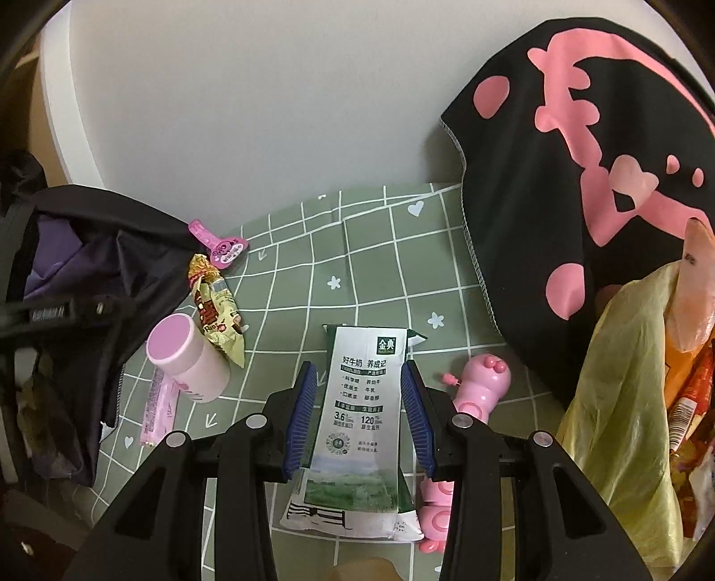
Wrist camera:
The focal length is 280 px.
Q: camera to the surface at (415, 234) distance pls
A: 9.0 inches from the camera.
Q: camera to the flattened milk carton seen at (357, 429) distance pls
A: 6.3 inches from the camera.
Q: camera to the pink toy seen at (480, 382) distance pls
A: 6.7 inches from the camera.
